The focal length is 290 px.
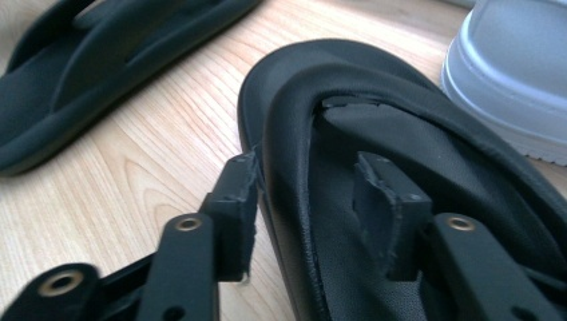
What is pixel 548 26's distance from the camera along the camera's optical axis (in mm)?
104

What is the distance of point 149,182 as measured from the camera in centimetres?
18.2

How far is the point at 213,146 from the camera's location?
0.187 metres

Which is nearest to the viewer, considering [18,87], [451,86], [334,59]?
[451,86]

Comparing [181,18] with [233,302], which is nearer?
[233,302]

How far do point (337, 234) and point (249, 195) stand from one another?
0.160ft

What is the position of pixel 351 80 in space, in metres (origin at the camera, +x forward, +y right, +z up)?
(0.115, 0.027, 0.031)

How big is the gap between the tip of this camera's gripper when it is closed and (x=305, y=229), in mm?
33

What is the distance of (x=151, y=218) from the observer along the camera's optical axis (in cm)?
16.8

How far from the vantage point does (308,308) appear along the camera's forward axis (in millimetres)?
81

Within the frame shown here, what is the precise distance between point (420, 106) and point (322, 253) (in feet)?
0.225

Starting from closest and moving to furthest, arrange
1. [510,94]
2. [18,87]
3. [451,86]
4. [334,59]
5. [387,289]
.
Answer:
[387,289]
[510,94]
[451,86]
[334,59]
[18,87]

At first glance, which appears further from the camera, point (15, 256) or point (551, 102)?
point (15, 256)

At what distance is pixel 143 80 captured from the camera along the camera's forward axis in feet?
0.719

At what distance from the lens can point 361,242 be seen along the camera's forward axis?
107 mm

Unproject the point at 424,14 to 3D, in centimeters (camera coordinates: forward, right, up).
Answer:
(21.7, 10.6, 11.0)

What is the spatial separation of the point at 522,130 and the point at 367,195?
101mm

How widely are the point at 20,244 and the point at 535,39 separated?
0.281 metres

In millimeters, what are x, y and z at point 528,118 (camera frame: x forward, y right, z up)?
(127, 109, 18)

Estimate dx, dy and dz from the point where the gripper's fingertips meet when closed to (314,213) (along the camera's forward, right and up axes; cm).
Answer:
(0.7, 0.4, -1.5)

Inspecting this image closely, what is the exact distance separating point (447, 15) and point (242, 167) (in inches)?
8.32

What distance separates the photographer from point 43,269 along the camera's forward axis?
0.539 ft

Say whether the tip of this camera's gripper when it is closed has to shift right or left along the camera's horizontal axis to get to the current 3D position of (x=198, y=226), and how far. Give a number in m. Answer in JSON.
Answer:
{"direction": "left", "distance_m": 0.028}

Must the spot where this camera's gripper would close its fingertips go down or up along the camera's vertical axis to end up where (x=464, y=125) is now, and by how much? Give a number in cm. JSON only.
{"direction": "up", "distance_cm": 2.0}

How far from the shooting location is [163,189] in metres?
0.177

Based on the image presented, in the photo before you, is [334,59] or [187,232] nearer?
[187,232]

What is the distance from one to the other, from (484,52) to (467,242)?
0.108 metres
